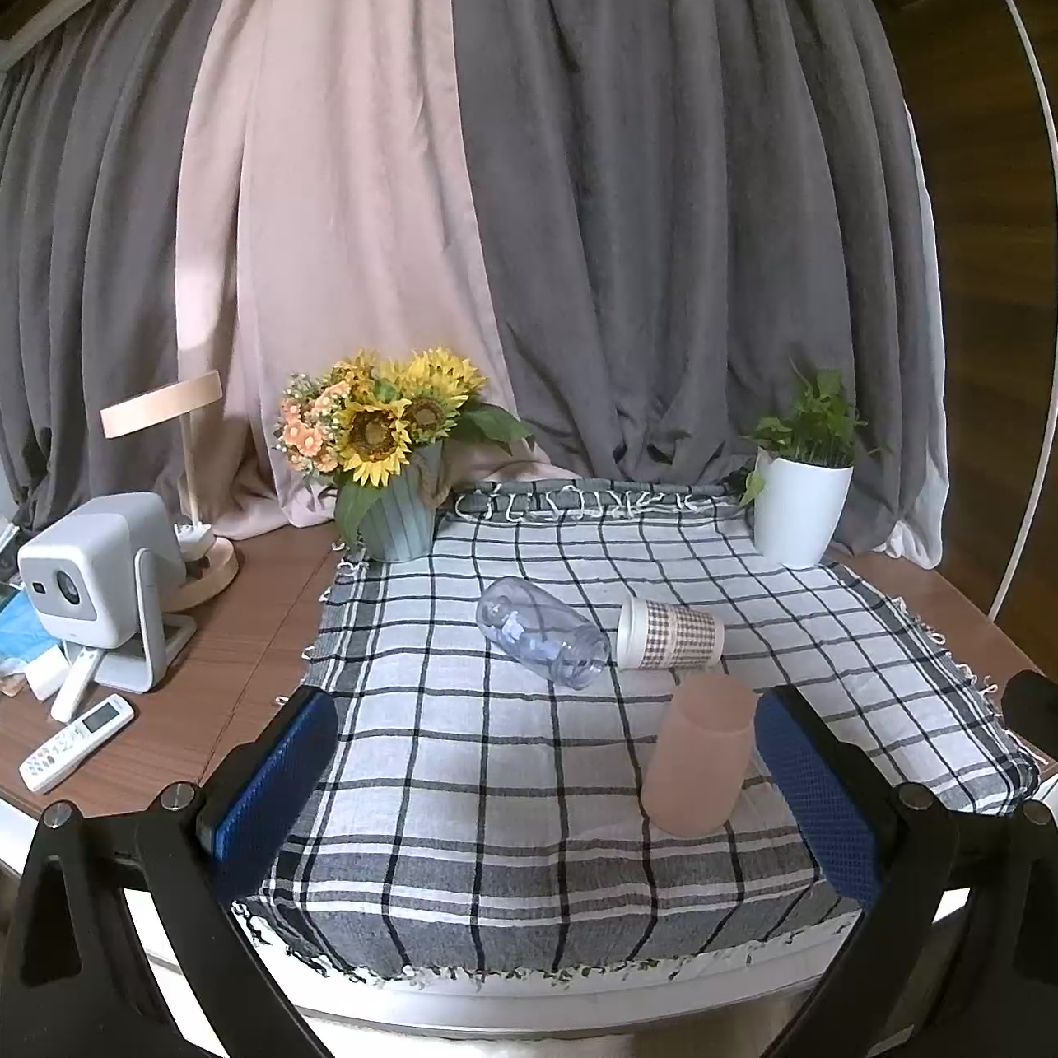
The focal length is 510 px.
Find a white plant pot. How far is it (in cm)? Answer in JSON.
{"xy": [800, 502], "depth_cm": 61.2}
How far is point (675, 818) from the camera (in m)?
0.31
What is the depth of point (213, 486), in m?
0.72
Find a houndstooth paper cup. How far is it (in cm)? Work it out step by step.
Position in the image: (654, 636)
Endpoints: (669, 667), (670, 604)
Size in pixels = √((670 − 669)² + (667 − 604)²) = 63 px
Actual size ≈ 5.9 cm
Depth = focal length × actual size / size in pixels = 510 × 5.9 / 63 = 47.8 cm
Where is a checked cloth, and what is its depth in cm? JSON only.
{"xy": [476, 829], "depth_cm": 32.2}
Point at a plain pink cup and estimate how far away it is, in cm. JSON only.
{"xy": [705, 740], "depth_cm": 27.9}
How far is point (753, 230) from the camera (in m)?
0.60
